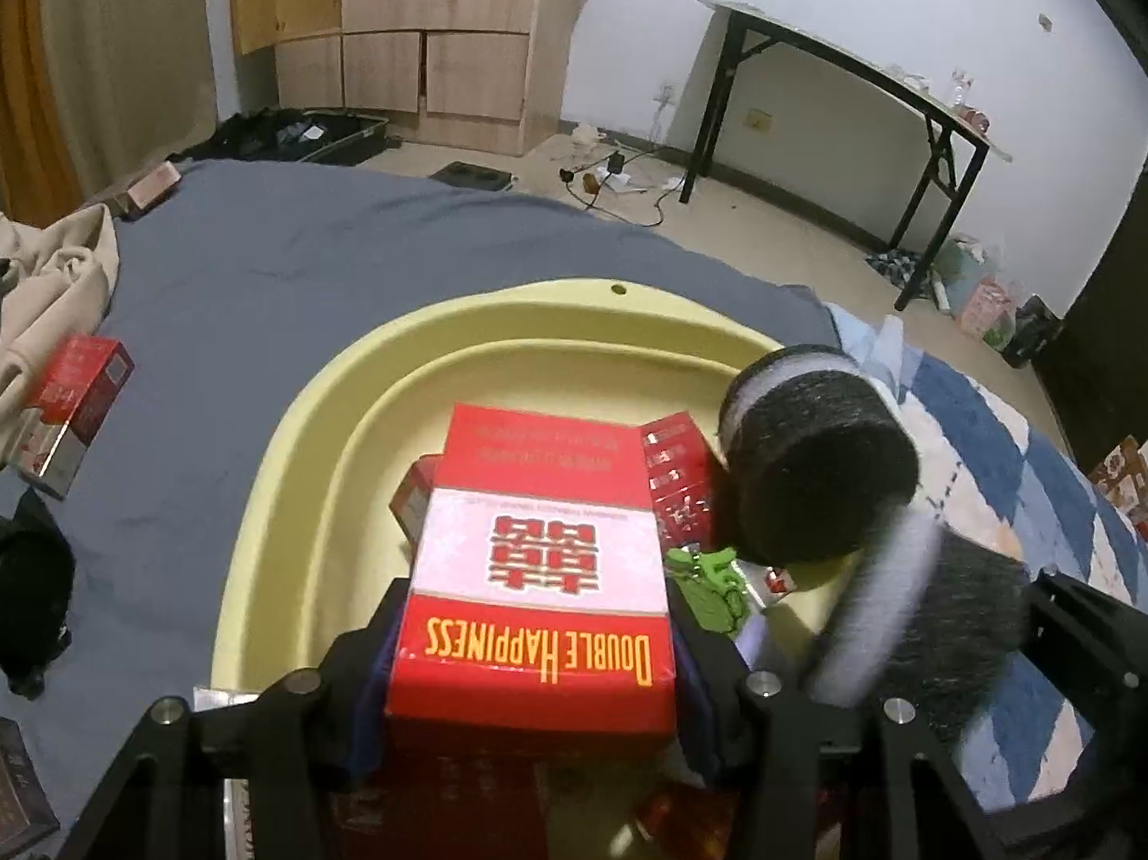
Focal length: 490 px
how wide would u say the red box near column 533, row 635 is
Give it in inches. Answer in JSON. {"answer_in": 2}
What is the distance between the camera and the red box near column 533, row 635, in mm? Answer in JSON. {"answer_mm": 89}
